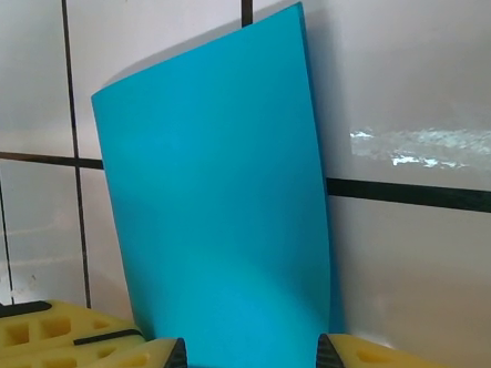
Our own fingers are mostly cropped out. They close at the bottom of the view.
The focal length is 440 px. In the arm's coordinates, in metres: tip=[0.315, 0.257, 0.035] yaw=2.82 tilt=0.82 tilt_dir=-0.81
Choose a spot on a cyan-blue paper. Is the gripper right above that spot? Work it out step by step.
Cyan-blue paper: at (210, 143)
Where the gripper would land: (308, 330)
Error right in the image ≈ -0.031 m
Error up in the image ≈ 0.046 m
Image right, in the arm's axes = (cos(yaw), sin(yaw)) = (cos(2.82), sin(2.82)) = (-0.949, 0.316)
Image up, in the arm's axes = (-sin(yaw), cos(yaw)) = (-0.316, -0.949)
Move = error right · image right + error up · image up = -0.031 · (-0.949, 0.316) + 0.046 · (-0.316, -0.949) = (0.015, -0.053) m
Target = tip + move = (0.315, 0.257) + (0.015, -0.053) = (0.330, 0.204) m
Distance to move = √(0.015² + (-0.053)²) = 0.055 m
Lined up (within 0.02 m)? 0.055 ≥ 0.02, so no
